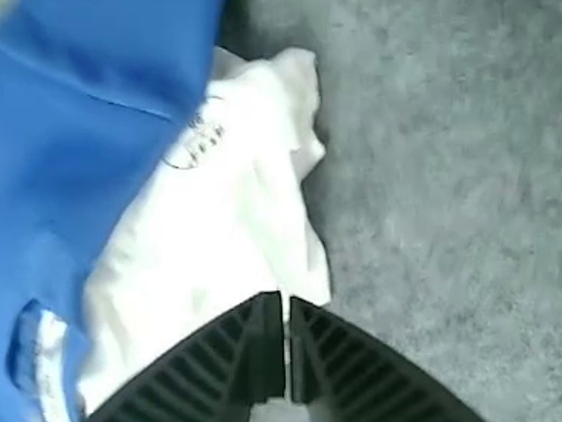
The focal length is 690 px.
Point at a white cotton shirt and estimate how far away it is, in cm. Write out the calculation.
Pixel: (220, 240)
Endpoints: (113, 232), (315, 232)
Size in the image = 315 - 113 = 202 px
True size ≈ 7.4 cm
Distance from the camera = focal length × true size / size in the image = 690 × 7.4 / 202 = 25.3 cm
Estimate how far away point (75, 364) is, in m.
0.245
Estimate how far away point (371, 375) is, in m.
0.109
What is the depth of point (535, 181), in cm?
25.6
